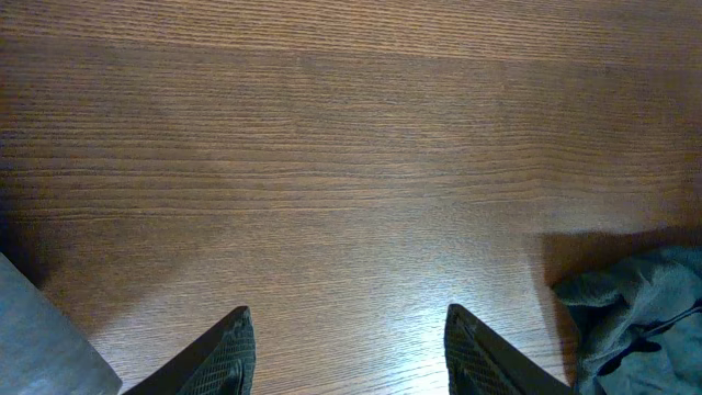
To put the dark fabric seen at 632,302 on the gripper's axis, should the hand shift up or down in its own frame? down
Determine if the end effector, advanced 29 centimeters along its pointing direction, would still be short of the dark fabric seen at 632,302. no
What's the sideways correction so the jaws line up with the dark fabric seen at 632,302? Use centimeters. 22.7 centimeters right
